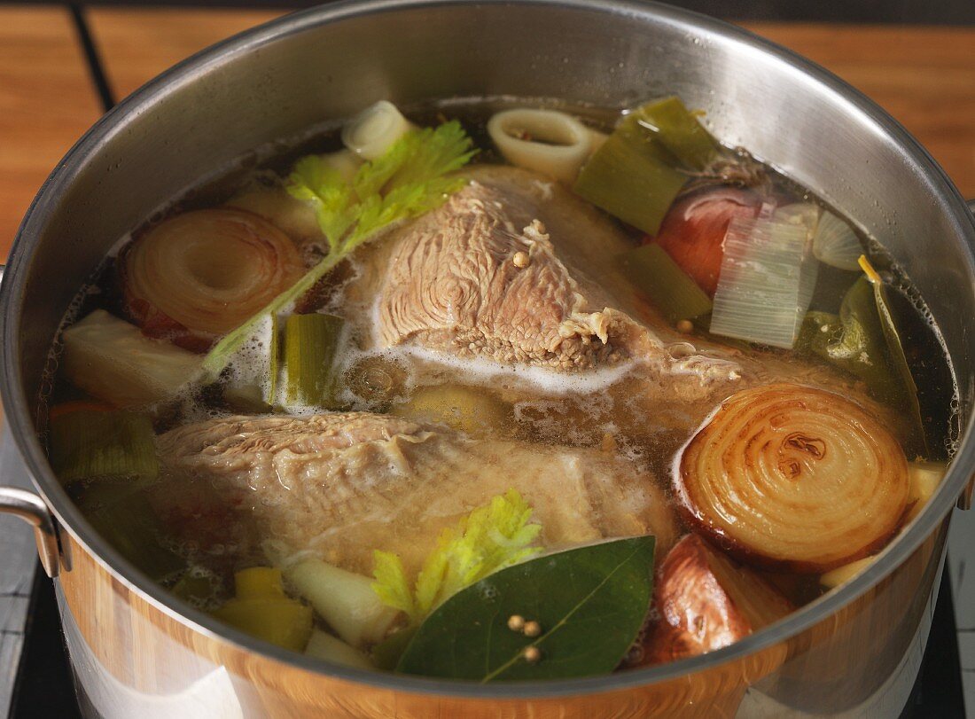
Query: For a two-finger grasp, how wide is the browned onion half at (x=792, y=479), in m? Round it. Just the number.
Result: 0.07
